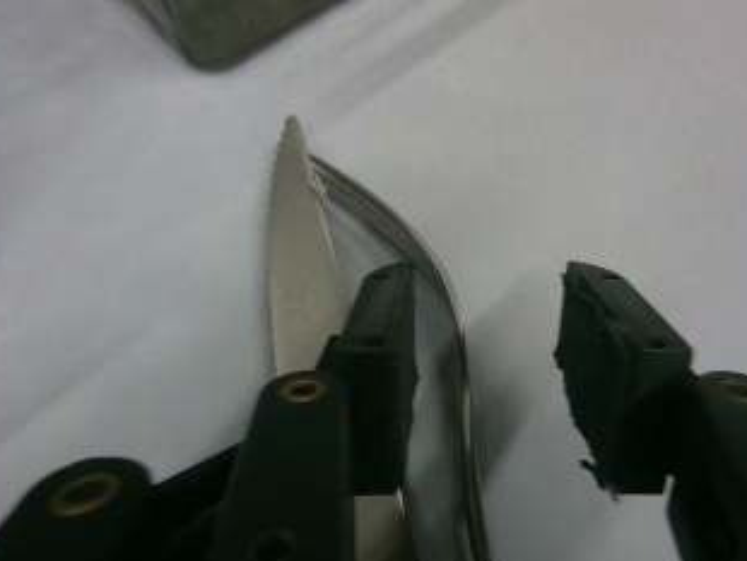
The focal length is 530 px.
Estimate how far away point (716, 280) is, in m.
0.140
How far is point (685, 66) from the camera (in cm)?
17.3
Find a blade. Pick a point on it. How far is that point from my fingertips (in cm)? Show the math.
Where the fingertips would meet: pixel (485, 324), depth ≈ 11.4 cm
Blade: pixel (307, 282), depth ≈ 12.1 cm
Forward = object depth - fingertip depth = 12.1 - 11.4 = 0.7 cm
Right of the fingertips ≈ -4.1 cm
Down from the fingertips ≈ -0.9 cm
Total distance = √(forward² + right² + down²) = √(0.7² + (-4.1)² + (-0.9)²) = 4.3 cm
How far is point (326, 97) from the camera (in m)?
0.153
